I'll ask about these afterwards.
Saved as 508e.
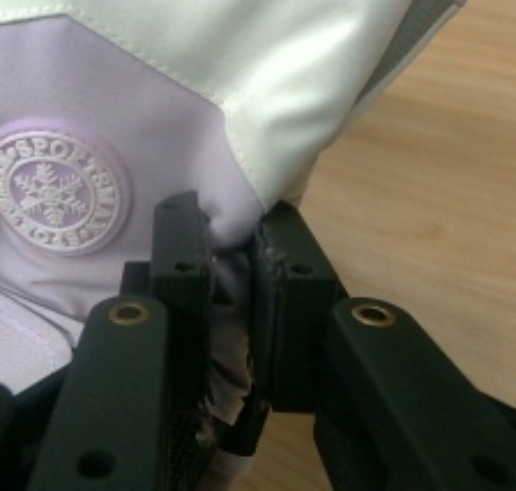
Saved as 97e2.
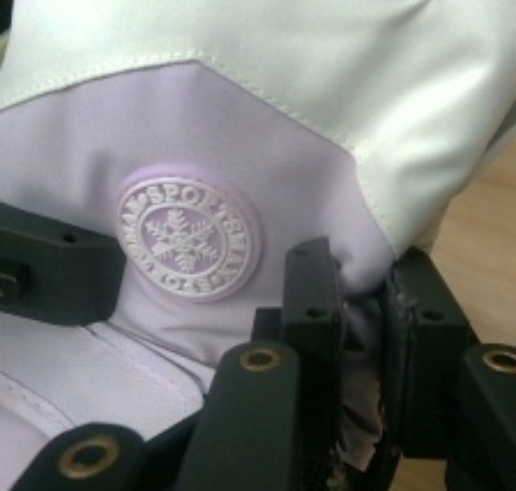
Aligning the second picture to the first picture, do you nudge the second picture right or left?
left
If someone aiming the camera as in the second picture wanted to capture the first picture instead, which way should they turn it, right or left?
right
